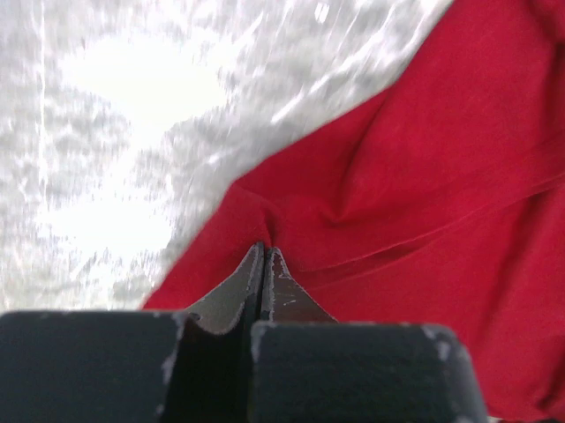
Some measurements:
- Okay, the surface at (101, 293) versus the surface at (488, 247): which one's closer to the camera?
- The surface at (101, 293)
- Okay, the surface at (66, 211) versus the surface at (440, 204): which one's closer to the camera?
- The surface at (66, 211)
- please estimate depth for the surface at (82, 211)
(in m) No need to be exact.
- 0.20 m
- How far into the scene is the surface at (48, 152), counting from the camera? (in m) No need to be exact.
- 0.18 m
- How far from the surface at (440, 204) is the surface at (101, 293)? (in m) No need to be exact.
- 0.22 m
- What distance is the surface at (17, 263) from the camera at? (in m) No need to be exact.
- 0.20 m
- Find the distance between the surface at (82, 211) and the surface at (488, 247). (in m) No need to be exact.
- 0.27 m
